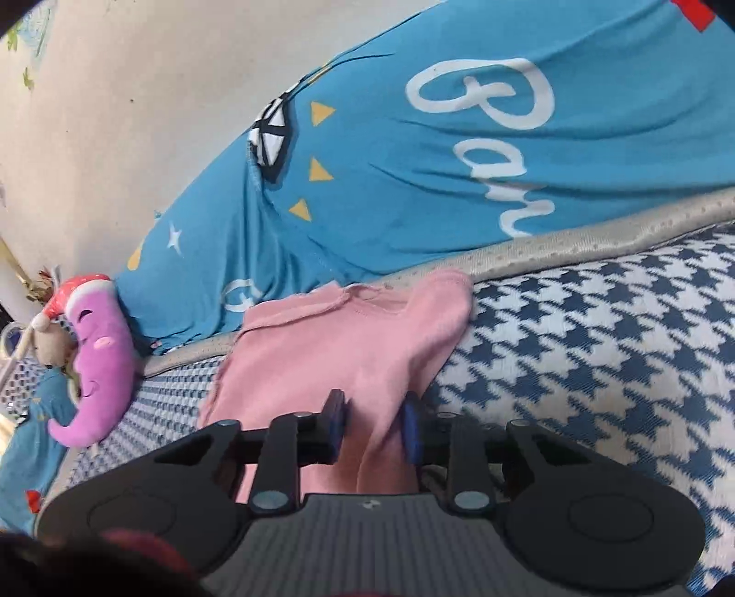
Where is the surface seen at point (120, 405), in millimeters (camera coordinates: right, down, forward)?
(-411, 142, 442)

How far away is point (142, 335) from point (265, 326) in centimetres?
46.0

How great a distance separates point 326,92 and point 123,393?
530mm

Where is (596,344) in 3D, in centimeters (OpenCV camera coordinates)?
(9.7, 1.0, 12.4)

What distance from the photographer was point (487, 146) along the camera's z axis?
6.70 inches

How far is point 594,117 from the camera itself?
0.433 feet

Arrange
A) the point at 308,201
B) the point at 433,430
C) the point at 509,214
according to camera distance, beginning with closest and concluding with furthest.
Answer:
the point at 433,430, the point at 509,214, the point at 308,201

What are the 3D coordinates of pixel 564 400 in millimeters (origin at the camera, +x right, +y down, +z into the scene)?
(77, 32, 118)

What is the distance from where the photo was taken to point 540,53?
12.5cm

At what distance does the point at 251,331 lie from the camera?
0.233 m

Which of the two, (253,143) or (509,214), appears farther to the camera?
(253,143)

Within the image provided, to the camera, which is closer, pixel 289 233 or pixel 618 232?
pixel 618 232

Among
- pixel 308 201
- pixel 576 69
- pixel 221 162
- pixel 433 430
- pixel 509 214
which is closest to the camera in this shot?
pixel 433 430

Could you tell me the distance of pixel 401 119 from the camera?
183mm

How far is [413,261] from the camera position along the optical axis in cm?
22.9

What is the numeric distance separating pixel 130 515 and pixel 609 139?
0.238m

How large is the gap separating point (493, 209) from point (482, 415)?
0.403 feet

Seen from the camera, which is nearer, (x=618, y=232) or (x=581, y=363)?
(x=581, y=363)

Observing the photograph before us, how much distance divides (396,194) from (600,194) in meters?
0.128

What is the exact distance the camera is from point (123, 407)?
1.467 ft

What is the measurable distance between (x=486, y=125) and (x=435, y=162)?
40 mm

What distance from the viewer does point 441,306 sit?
168mm

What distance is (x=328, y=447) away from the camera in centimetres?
9.0
